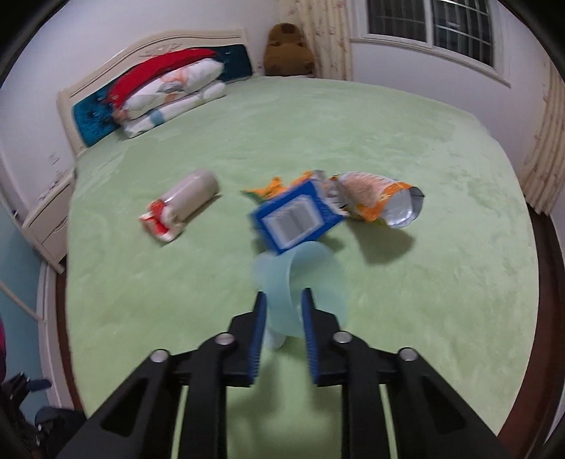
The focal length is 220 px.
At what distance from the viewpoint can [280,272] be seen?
12.7cm

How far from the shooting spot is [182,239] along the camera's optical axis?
9.59 inches

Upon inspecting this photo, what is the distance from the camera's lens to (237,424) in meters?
0.108

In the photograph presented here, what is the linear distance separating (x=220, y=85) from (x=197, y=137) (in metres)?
0.877

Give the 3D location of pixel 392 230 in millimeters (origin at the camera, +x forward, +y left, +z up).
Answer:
(216, -117, 16)

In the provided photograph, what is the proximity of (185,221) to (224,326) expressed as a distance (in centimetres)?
16.3

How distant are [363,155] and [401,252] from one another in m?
0.223

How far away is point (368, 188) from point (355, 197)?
16 mm

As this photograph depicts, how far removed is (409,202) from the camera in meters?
0.164

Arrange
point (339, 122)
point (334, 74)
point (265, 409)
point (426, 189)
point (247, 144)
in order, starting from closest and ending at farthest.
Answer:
point (265, 409), point (426, 189), point (247, 144), point (339, 122), point (334, 74)

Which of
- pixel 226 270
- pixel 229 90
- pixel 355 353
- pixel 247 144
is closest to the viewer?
pixel 355 353

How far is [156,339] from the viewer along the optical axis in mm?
157

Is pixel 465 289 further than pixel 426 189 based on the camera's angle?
No

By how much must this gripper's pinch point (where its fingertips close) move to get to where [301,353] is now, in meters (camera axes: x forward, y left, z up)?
(0.014, -0.011, -0.042)

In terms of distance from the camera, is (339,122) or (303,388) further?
(339,122)

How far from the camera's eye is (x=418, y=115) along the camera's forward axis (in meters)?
0.544

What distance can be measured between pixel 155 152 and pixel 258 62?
6.230ft

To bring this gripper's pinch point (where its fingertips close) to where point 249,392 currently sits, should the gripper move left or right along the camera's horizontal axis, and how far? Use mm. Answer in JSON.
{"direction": "left", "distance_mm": 26}

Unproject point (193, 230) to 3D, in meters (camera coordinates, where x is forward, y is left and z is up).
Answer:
(0.253, 0.113, 0.019)

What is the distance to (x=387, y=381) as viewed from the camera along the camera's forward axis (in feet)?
0.205

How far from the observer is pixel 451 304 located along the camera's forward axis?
15.0cm

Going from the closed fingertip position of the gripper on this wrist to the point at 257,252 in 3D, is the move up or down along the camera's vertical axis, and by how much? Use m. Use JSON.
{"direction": "up", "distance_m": 0.029}

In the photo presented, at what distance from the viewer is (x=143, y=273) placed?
0.697 ft

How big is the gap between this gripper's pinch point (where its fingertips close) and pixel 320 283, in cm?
3.0

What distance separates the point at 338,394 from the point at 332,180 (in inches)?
7.87

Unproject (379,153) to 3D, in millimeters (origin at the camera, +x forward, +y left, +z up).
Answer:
(348, -175, 169)
